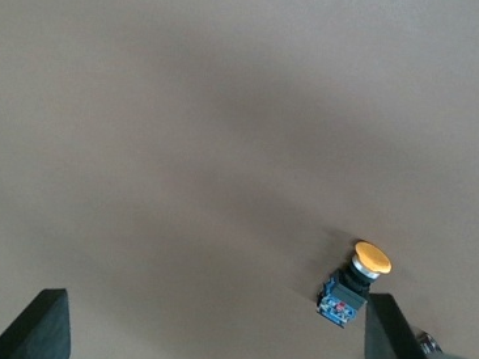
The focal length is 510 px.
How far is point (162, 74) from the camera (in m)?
0.490
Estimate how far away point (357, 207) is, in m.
0.495
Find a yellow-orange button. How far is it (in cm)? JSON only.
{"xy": [356, 278], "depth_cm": 48.5}
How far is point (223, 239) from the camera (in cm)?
51.8
